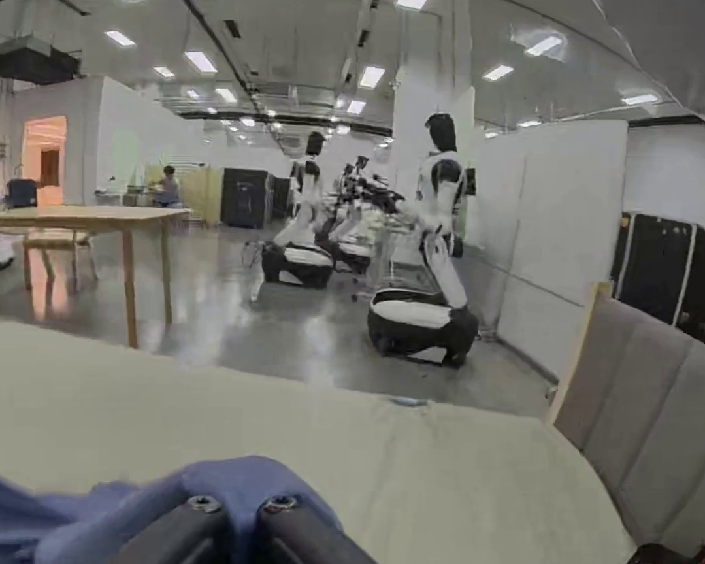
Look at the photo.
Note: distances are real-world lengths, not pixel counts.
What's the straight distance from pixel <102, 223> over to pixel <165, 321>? 0.97 m
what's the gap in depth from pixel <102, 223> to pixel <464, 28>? 3.65 m
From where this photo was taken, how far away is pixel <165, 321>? 2.20 m
